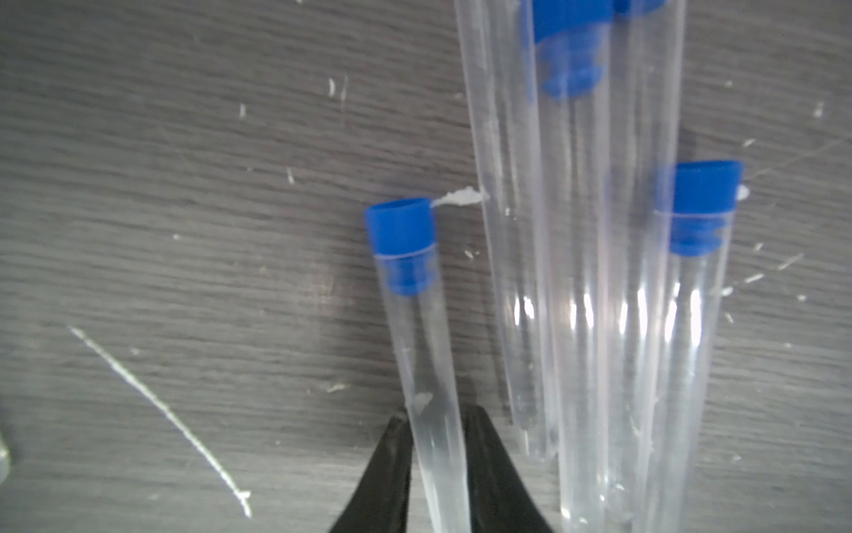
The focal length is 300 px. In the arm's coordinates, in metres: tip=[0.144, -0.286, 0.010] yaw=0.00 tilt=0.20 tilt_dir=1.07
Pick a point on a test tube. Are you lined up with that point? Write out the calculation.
Test tube: pixel (528, 330)
Spot straight below the gripper: (430, 427)
Offset right in the picture ≈ 0.029 m
Offset up in the picture ≈ 0.031 m
Picture right, in the arm's axes = (cos(yaw), sin(yaw)) = (cos(0.00), sin(0.00)) = (1.000, 0.000)
Picture up, in the arm's axes = (-sin(yaw), cos(yaw)) = (0.000, 1.000)
Move = offset right × picture right + offset up × picture up = 0.029 × (1.000, 0.000) + 0.031 × (0.000, 1.000) = (0.029, 0.031) m
New position = tip + move = (0.144, -0.286) + (0.029, 0.031) = (0.173, -0.255) m
Length of the move = √(0.029² + 0.031²) = 0.042 m
Lined up (within 0.02 m)? 0.042 ≥ 0.02, so no
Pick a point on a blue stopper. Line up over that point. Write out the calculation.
Blue stopper: pixel (696, 206)
Spot straight below the gripper: (430, 427)
Offset right in the picture ≈ 0.062 m
Offset up in the picture ≈ 0.066 m
Picture right, in the arm's axes = (cos(yaw), sin(yaw)) = (cos(0.00), sin(0.00)) = (1.000, 0.000)
Picture up, in the arm's axes = (-sin(yaw), cos(yaw)) = (0.000, 1.000)
Move = offset right × picture right + offset up × picture up = 0.062 × (1.000, 0.000) + 0.066 × (0.000, 1.000) = (0.062, 0.066) m
New position = tip + move = (0.144, -0.286) + (0.062, 0.066) = (0.206, -0.220) m
Length of the move = √(0.062² + 0.066²) = 0.091 m
Already lined up (within 0.02 m)? 0.091 ≥ 0.02, so no
